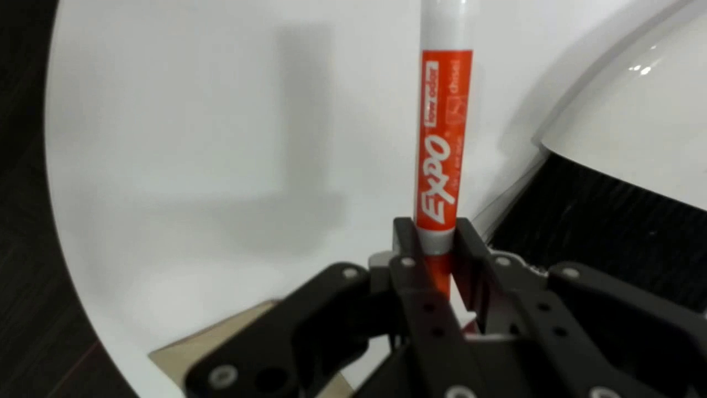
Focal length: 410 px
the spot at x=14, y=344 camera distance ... 1.224 meters.
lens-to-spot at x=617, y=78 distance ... 0.182 meters.
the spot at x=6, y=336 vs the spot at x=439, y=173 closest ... The spot at x=439, y=173.
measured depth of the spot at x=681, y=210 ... 0.205 meters.
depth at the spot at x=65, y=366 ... 1.265 meters.
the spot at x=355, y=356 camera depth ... 0.122 meters.
